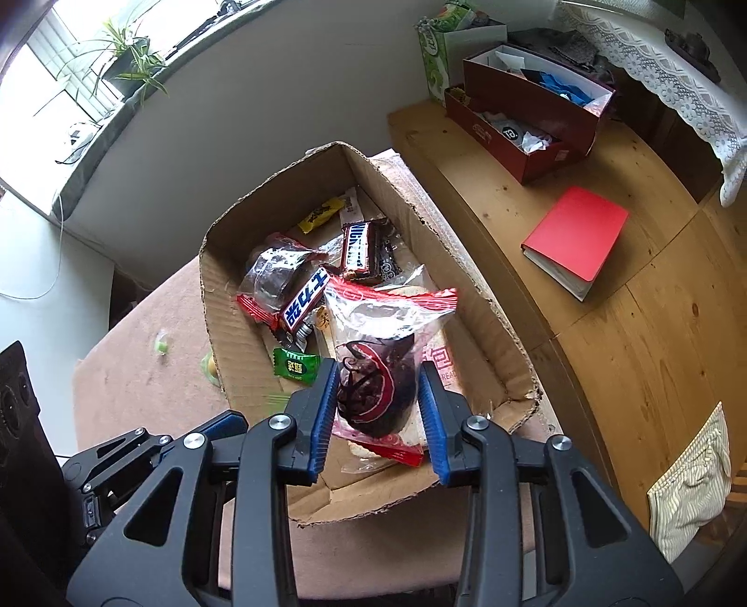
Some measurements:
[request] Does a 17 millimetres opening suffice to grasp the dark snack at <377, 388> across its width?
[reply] No.
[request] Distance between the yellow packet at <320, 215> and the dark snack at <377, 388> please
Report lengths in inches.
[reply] 8 inches.
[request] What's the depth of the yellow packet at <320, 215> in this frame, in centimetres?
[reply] 26 centimetres.
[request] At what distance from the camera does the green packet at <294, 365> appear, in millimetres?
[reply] 222 millimetres.
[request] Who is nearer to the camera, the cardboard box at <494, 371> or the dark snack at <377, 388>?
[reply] The dark snack.
